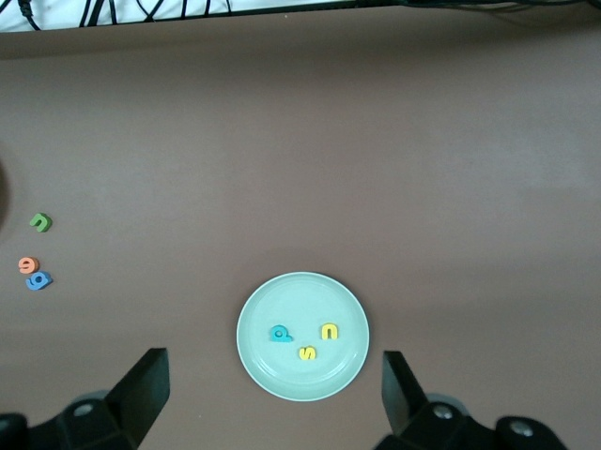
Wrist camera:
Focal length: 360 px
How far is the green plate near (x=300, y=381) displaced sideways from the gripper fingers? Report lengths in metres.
Right by 0.011 metres
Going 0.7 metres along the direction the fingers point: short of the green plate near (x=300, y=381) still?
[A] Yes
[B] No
[B]
